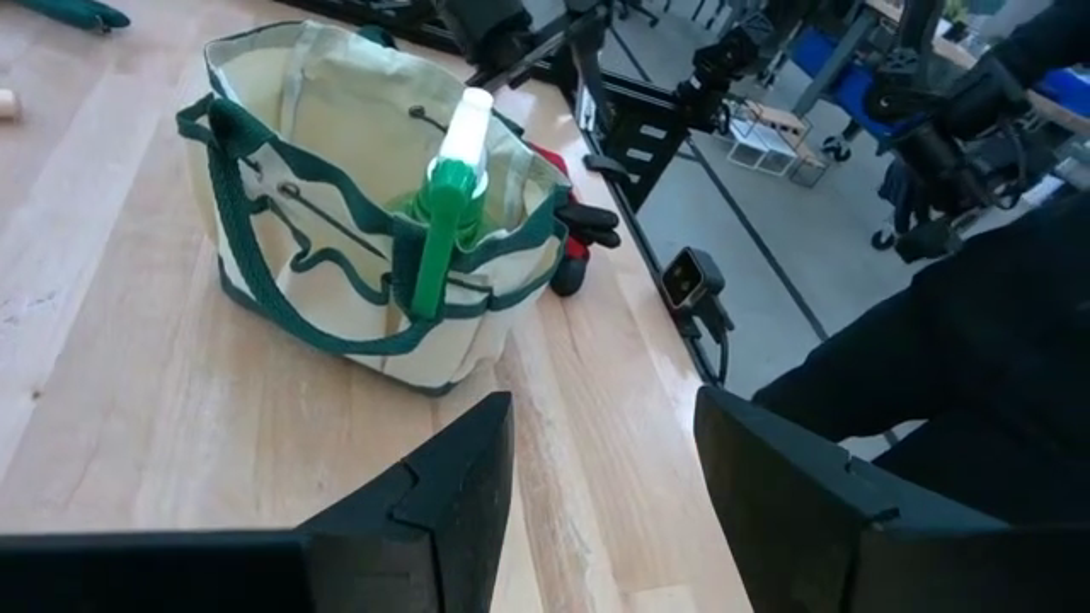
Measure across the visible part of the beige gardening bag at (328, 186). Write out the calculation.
Physical span ≈ 19.8 cm
Edge pixels: (180, 125), (548, 276)
Apparent span = sqrt((548 - 180)^2 + (276 - 125)^2) = 398 px
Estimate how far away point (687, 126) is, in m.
0.896
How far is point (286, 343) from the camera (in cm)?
33.1
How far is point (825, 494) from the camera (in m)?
0.064
